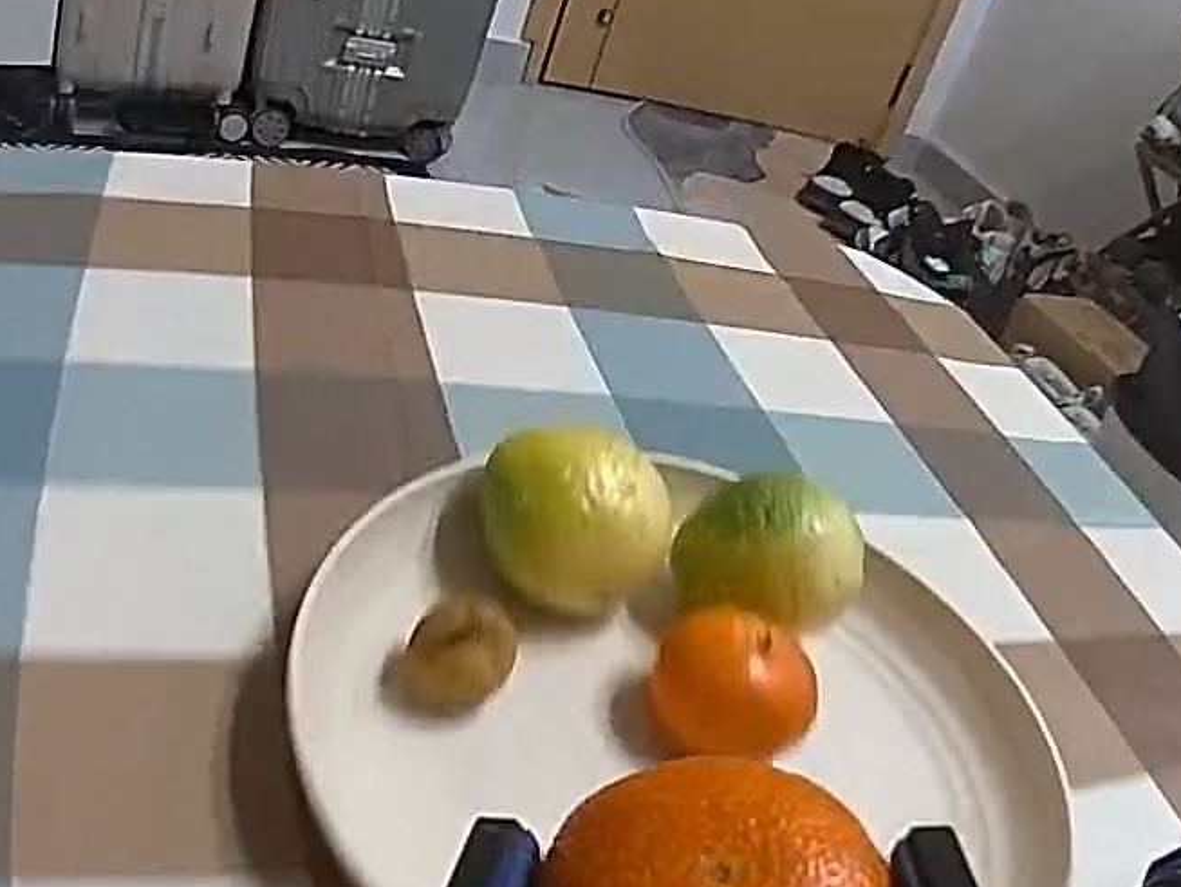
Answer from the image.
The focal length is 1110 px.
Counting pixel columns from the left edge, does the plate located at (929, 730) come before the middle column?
no
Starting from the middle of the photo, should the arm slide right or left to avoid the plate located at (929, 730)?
left
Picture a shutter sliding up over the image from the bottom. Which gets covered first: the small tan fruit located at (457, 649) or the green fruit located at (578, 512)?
the small tan fruit
